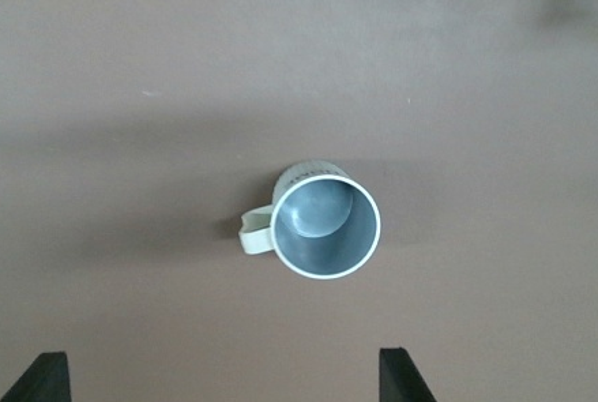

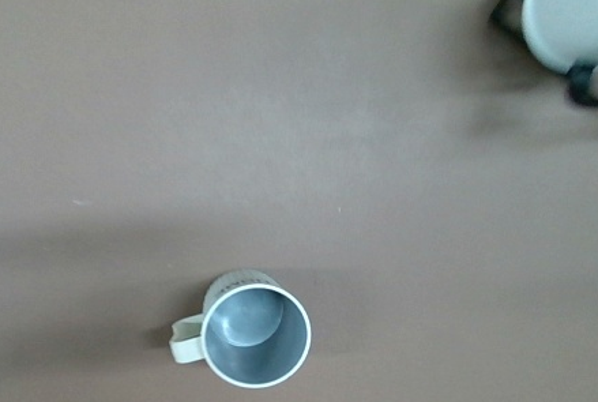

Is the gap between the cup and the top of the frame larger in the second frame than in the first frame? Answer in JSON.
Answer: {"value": "yes"}
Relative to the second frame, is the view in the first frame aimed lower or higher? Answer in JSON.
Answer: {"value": "lower"}
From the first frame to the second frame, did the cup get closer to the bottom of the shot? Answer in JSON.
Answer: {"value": "yes"}
